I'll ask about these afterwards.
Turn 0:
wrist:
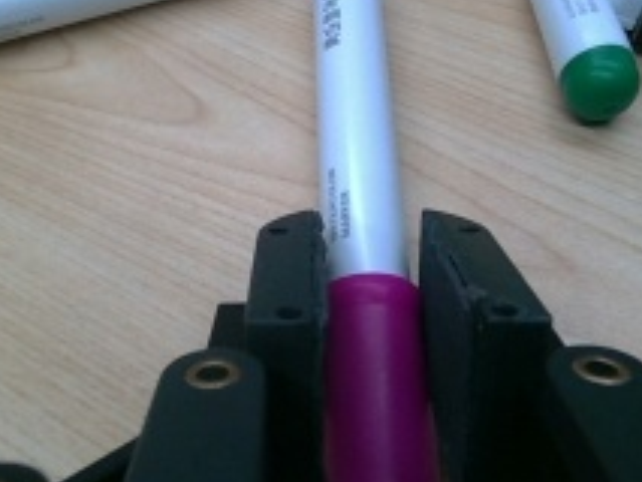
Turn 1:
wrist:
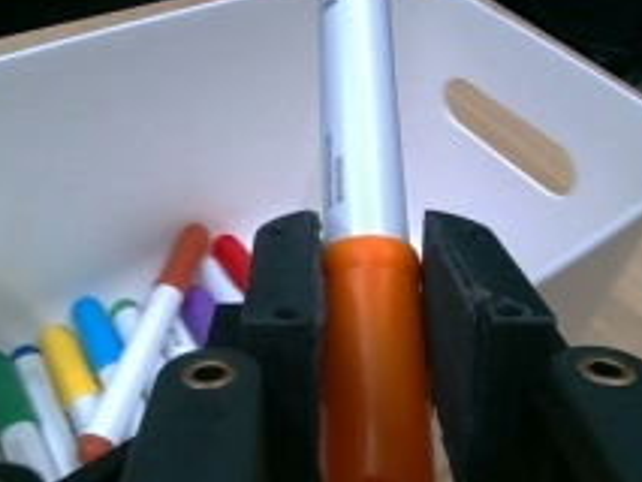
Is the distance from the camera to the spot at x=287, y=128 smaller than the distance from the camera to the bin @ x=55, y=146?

Nope.

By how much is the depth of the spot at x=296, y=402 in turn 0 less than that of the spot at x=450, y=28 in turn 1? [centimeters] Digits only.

23.3

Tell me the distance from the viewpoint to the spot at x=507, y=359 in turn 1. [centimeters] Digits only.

7.5

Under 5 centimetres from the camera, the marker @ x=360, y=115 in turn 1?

Nope.

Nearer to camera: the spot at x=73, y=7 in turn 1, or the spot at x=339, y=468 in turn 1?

spot at x=339, y=468 in turn 1

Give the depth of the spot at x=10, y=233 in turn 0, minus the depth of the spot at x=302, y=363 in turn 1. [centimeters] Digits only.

5.2

